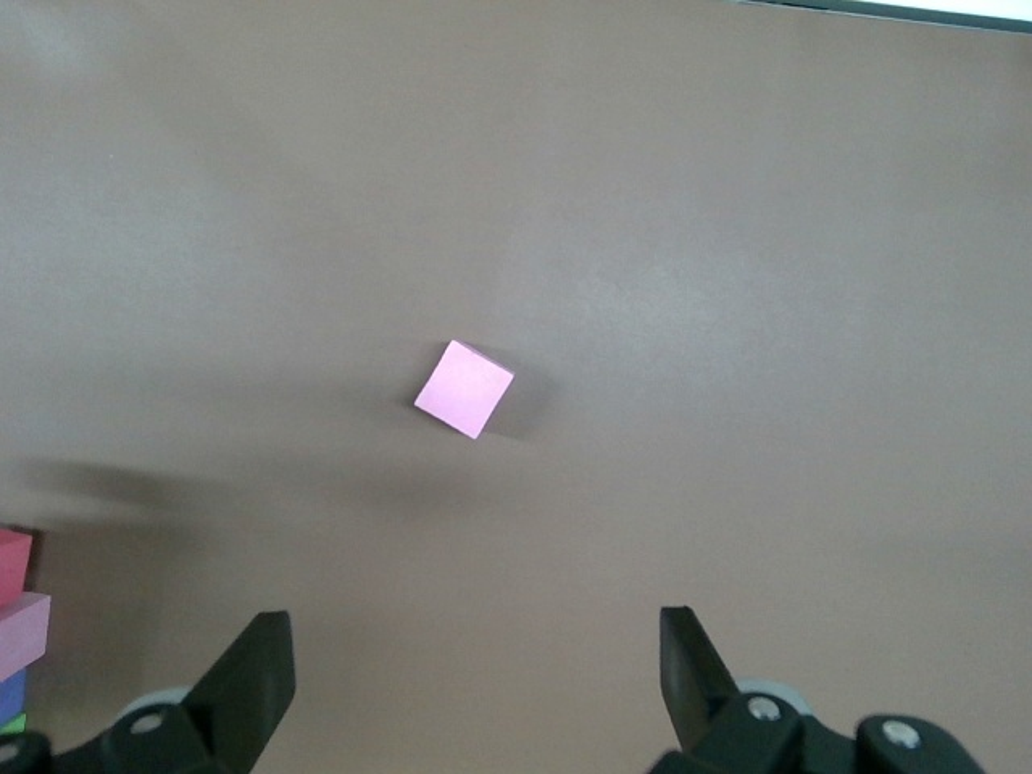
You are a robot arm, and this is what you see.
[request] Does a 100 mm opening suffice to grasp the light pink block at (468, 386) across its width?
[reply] Yep
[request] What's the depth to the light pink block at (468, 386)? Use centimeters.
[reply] 51.3
